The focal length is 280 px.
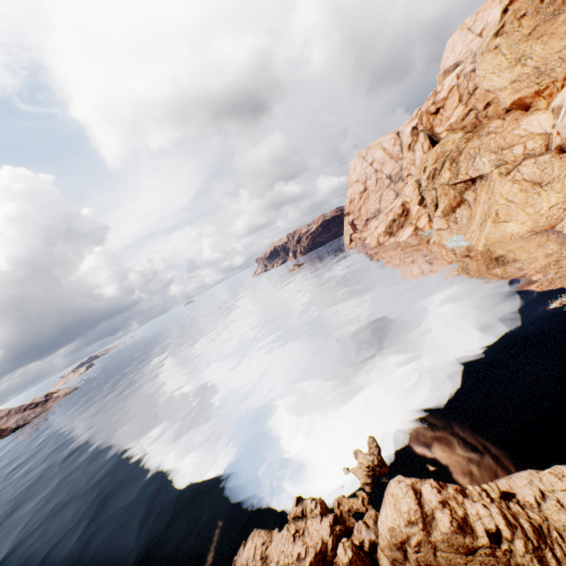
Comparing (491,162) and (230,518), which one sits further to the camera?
(491,162)

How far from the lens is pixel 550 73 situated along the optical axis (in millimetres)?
32969

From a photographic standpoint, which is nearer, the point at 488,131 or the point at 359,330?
the point at 359,330

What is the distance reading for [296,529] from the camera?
13.5 metres

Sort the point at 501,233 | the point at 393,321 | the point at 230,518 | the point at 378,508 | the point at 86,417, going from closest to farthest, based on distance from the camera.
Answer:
the point at 378,508 < the point at 230,518 < the point at 393,321 < the point at 501,233 < the point at 86,417

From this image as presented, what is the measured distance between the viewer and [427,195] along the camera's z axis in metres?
52.2

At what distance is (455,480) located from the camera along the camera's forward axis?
12.7 meters

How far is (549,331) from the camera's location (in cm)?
1798

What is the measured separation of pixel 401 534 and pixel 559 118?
40.1 meters

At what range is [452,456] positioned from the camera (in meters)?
13.8

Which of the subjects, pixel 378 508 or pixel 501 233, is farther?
pixel 501 233

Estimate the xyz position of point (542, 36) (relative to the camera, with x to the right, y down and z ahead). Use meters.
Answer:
(30.12, -28.58, 32.84)

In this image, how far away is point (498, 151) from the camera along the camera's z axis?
39.9 m

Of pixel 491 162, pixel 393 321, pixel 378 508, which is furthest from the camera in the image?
pixel 491 162

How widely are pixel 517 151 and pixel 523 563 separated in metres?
45.7

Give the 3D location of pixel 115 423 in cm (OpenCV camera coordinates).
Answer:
(-2765, 2312, 4669)

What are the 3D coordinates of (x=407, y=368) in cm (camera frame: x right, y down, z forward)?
(954, 655, 2173)

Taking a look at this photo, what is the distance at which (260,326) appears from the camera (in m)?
57.7

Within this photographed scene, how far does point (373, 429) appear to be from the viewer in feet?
58.5

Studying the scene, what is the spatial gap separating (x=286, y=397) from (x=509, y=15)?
171 ft

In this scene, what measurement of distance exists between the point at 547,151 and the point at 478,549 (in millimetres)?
44387

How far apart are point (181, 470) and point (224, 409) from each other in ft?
24.0

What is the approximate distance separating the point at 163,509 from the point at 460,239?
159 feet
